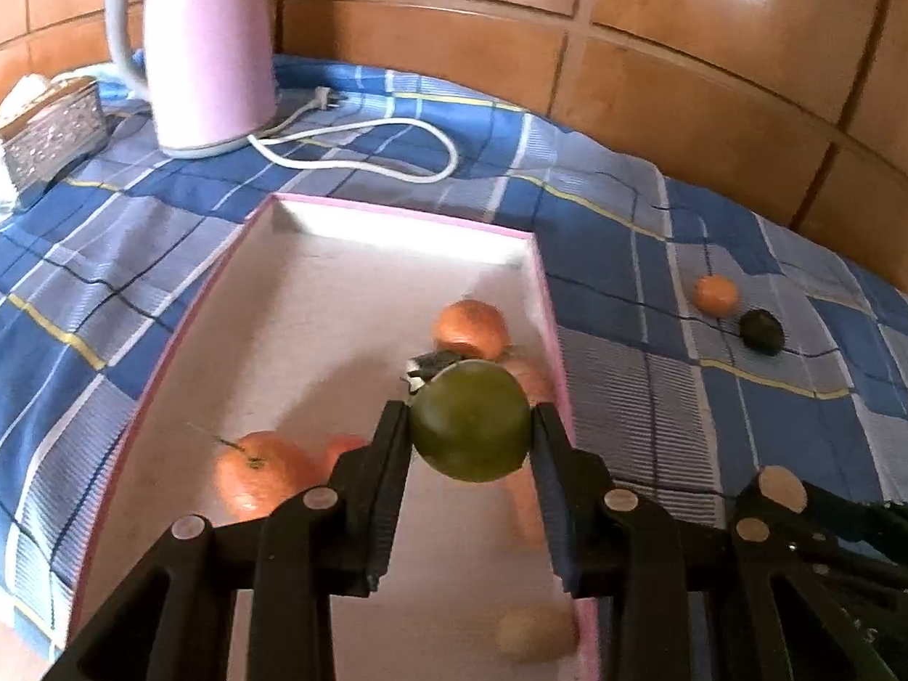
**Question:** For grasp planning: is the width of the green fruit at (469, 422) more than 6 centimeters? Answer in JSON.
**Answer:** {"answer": false}

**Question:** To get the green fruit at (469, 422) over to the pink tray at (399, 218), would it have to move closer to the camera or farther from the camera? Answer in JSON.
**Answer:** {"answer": "farther"}

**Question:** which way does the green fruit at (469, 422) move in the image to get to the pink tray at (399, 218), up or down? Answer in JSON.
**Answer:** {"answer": "up"}

